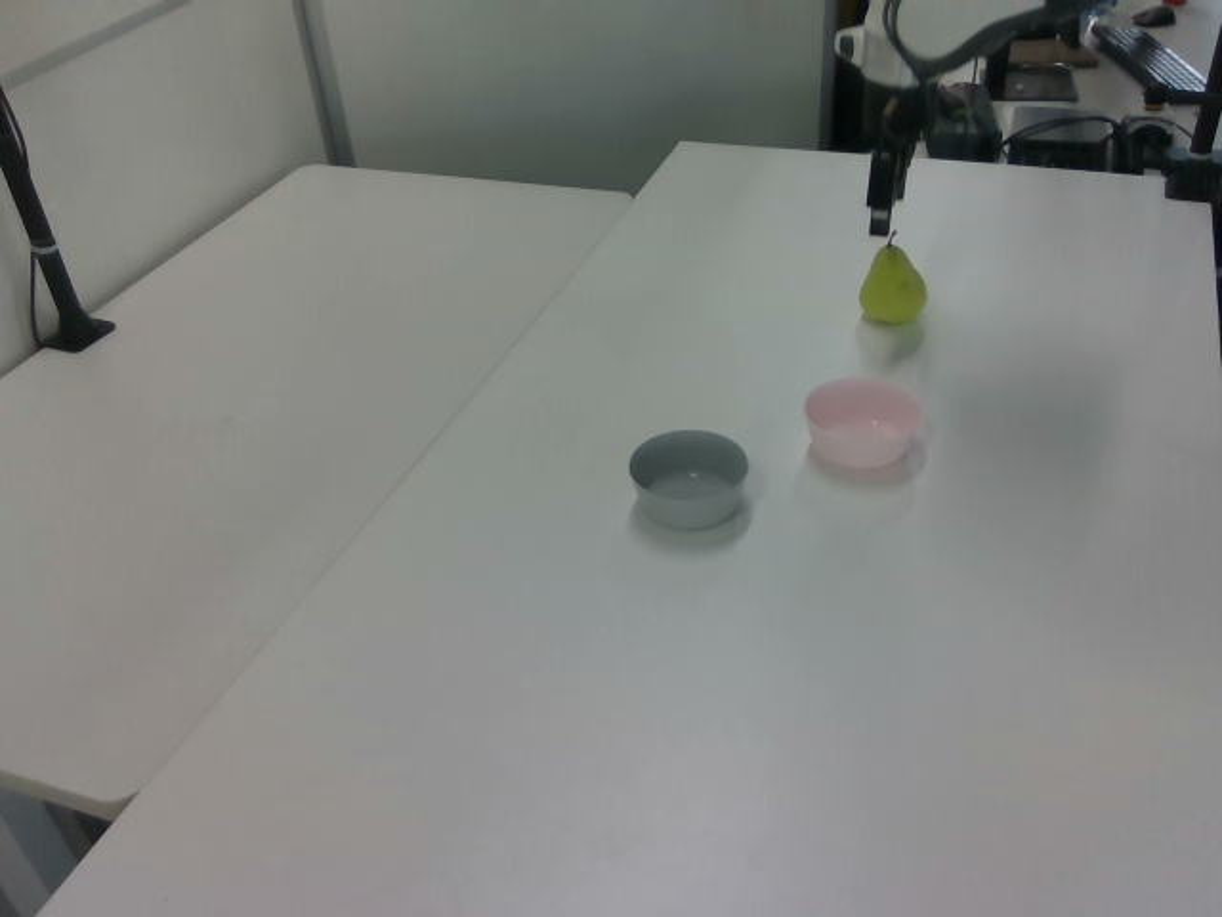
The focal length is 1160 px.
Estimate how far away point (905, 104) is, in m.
1.21
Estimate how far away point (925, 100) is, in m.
1.21
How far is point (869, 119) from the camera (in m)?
1.24
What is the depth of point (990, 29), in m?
1.02
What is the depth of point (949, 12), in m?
1.02
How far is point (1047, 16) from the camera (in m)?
0.98
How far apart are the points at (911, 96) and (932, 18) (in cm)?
17.5
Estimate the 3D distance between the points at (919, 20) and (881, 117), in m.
0.19
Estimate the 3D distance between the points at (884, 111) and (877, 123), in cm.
1.6
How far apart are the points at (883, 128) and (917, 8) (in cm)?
20.2
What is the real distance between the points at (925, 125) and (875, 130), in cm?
5.1
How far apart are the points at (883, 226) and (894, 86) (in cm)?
14.9
